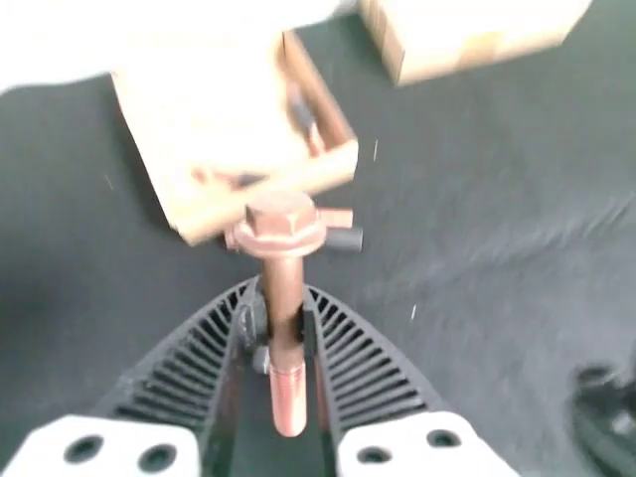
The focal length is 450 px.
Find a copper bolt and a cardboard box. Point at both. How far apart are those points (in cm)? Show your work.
Copper bolt: at (281, 231), depth ≈ 11.1 cm
Cardboard box: at (427, 39), depth ≈ 36.1 cm
Offset in the image plane ≈ 18.5 cm
Depth offset = 36.1 - 11.1 = 25.0 cm
Total distance = √(offset in the image plane² + depth offset²) = √(18.5² + 25.0²) = 31.1 cm
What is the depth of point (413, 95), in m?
0.401
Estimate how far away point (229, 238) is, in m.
0.357
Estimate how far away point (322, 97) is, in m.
0.366
